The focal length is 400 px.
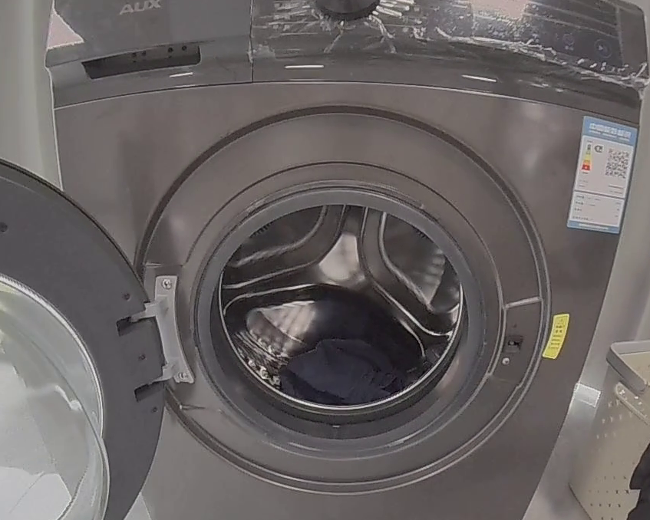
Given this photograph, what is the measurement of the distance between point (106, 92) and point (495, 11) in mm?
360

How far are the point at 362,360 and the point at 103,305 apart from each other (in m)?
0.434

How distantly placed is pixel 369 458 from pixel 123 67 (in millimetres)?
511

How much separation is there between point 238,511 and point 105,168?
0.479 meters

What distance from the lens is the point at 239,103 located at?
0.354 meters

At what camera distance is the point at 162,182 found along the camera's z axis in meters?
0.378

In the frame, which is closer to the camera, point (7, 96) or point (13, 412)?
point (13, 412)

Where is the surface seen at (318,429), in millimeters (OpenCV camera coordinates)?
(-9, 215, 475)

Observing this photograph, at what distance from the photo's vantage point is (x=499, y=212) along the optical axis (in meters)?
0.372

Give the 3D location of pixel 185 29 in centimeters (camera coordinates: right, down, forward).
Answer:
(-12.2, -20.8, 32.8)

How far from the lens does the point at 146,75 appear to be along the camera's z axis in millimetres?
348

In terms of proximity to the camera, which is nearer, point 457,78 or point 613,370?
point 457,78

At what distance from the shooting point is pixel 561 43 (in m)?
0.313

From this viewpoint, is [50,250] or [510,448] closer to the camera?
[50,250]

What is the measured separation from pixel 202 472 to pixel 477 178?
0.487m

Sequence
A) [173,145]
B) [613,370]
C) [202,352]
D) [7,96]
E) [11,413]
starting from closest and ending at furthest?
[11,413], [173,145], [202,352], [613,370], [7,96]

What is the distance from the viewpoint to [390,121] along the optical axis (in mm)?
353

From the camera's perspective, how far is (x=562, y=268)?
375 mm

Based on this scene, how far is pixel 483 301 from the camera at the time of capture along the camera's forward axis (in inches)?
15.66

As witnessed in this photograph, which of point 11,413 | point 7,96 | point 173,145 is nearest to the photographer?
point 11,413

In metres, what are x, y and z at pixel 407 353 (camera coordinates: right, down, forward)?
(0.156, 0.174, 0.729)

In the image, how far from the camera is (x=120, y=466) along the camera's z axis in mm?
360

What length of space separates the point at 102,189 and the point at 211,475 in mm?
382
